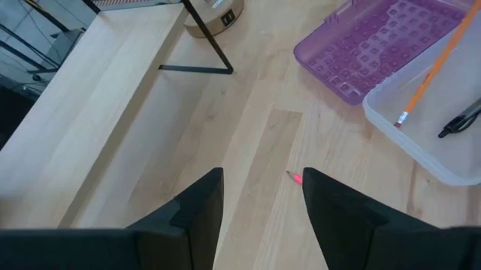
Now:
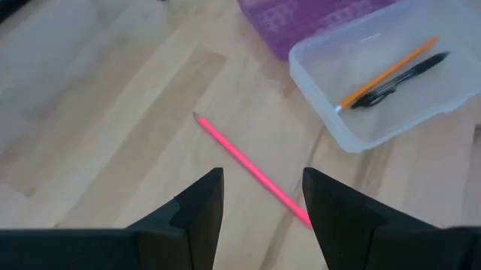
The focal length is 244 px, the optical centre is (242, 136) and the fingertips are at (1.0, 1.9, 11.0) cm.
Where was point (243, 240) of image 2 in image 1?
out of view
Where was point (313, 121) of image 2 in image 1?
[402, 157]
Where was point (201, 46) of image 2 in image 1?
[276, 108]
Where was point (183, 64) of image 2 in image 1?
[264, 127]
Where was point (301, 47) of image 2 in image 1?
[373, 93]
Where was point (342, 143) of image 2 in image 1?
[441, 179]
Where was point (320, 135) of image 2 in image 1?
[414, 171]
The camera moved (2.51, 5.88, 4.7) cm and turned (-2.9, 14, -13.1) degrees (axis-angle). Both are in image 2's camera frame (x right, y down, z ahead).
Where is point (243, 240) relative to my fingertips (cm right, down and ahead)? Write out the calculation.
Match in image 1: out of view, so can't triangulate
Depth ≈ 21.6 cm
Right of the camera = (x - centre x) * depth / focal length = (243 - 242) * 21.6 / 244 = 0.1 cm
Down from the camera = (y - centre y) * depth / focal length = (240 - 136) * 21.6 / 244 = 9.2 cm
Offset = (right, down, depth) - fingertips = (0.1, 9.2, 21.6) - (1.0, 1.9, 11.0) = (-0.9, 7.3, 10.6) cm
If I closed now, would that point be between the fingertips? no
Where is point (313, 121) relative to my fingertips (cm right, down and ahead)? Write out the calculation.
Match in image 1: (402, 157)
Lens distortion: small
With the camera's turn undone = (402, 157) rotated by (2.9, -14, 13.1) degrees = (321, 168)
Parallax in y = 168 - 121 = 47 px
Pixels from centre = 168 - 136 = 32 px
Depth = (focal length * move down - pixels from centre * move ahead) / parallax = (244 * 5.88 - 32 * 4.7) / 47 = (1434.72 - 150.4) / 47 = 1284.32 / 47 = 27.3 cm
Right of the camera = (x - centre x) * depth / focal length = (313 - 242) * 27.3 / 244 = 7.9 cm
Down from the camera = (y - centre y) * depth / focal length = (121 - 136) * 27.3 / 244 = -1.7 cm
Offset = (right, down, depth) - fingertips = (7.9, -1.7, 27.3) - (1.0, 1.9, 11.0) = (6.9, -3.6, 16.3) cm
If I closed now, would that point be between the fingertips? no
